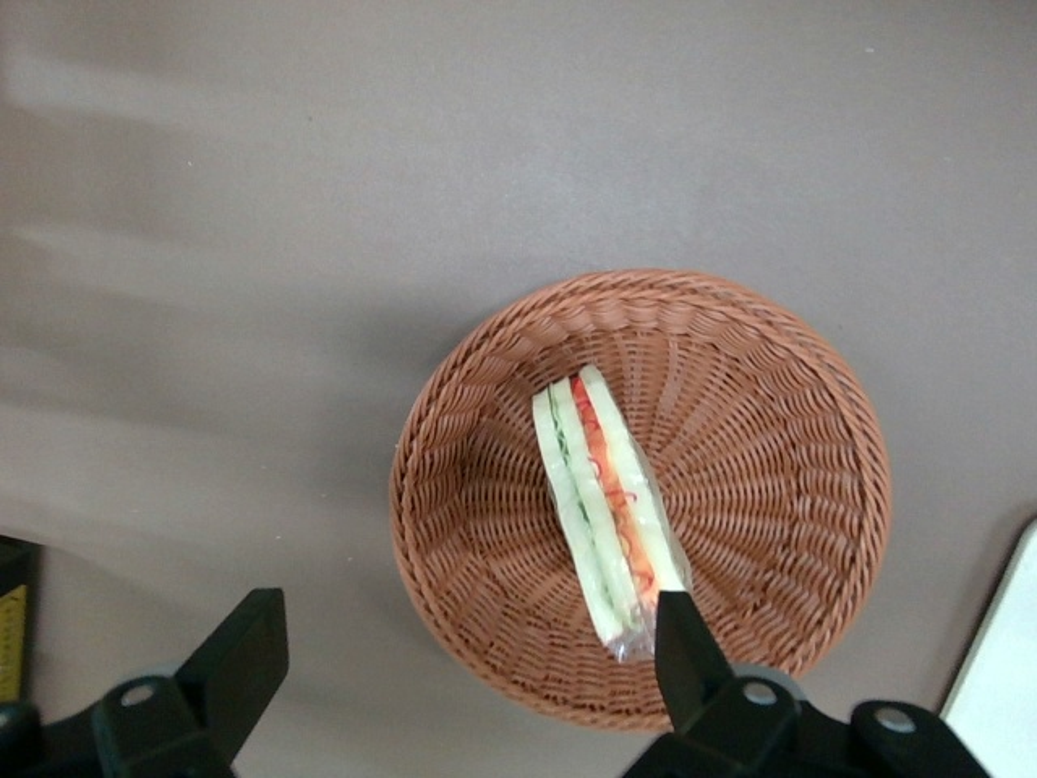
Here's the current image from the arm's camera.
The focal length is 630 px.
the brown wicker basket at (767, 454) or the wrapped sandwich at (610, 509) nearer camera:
The wrapped sandwich.
